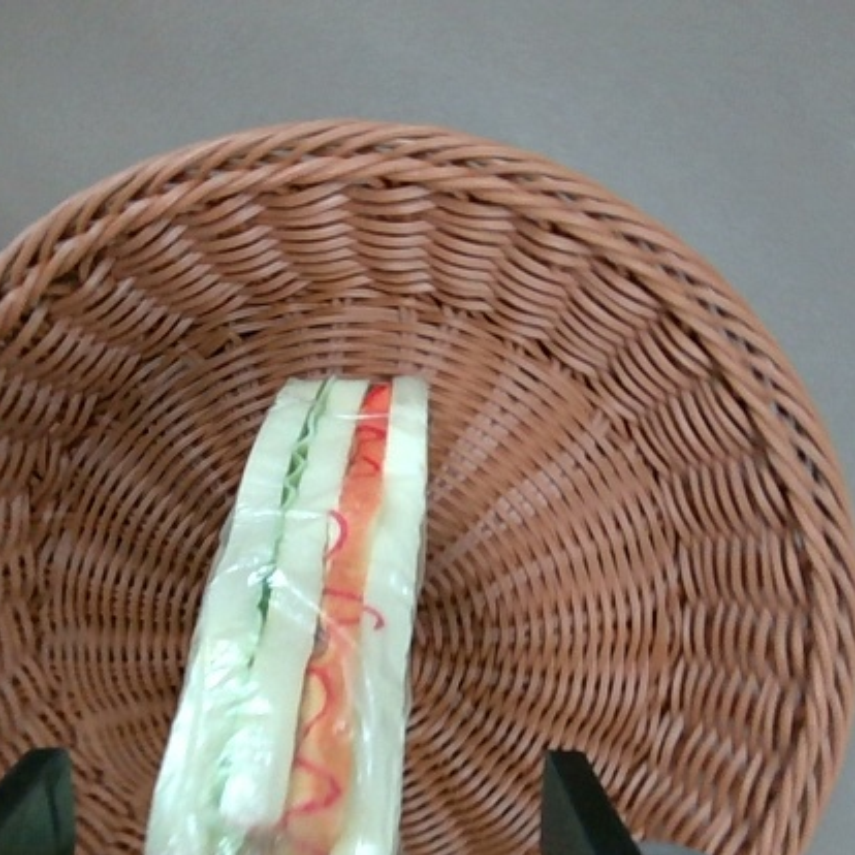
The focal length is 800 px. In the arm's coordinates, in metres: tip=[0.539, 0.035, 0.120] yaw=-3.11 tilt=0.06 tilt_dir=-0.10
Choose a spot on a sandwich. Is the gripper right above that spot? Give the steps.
Sandwich: at (317, 620)
Going straight down, the gripper lands at: (315, 757)
Offset right in the picture ≈ -0.002 m
Offset up in the picture ≈ 0.021 m
Picture right, in the arm's axes = (cos(yaw), sin(yaw)) = (cos(-3.11), sin(-3.11)) = (-1.000, -0.032)
Picture up, in the arm's axes = (-sin(yaw), cos(yaw)) = (0.032, -1.000)
Move = offset right * picture right + offset up * picture up = -0.002 * (-1.000, -0.032) + 0.021 * (0.032, -1.000) = (0.003, -0.021) m
Target = tip + move = (0.539, 0.035) + (0.003, -0.021) = (0.542, 0.014) m
Length of the move = sqrt(0.003^2 + (-0.021)^2) = 0.021 m
Lined up (within 0.02 m)? 0.021 >= 0.02, so no
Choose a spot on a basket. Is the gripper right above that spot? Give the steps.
Basket: at (637, 517)
Going straight down, the gripper lands at: (315, 757)
Offset right in the picture ≈ 0.092 m
Offset up in the picture ≈ 0.032 m
Picture right, in the arm's axes = (cos(yaw), sin(yaw)) = (cos(-3.11), sin(-3.11)) = (-1.000, -0.032)
Picture up, in the arm's axes = (-sin(yaw), cos(yaw)) = (0.032, -1.000)
Move = offset right * picture right + offset up * picture up = 0.092 * (-1.000, -0.032) + 0.032 * (0.032, -1.000) = (-0.091, -0.035) m
Target = tip + move = (0.539, 0.035) + (-0.091, -0.035) = (0.448, 0.000) m
Length of the move = sqrt((-0.091)^2 + (-0.035)^2) = 0.097 m
Lined up (within 0.02 m)? 0.097 >= 0.02, so no
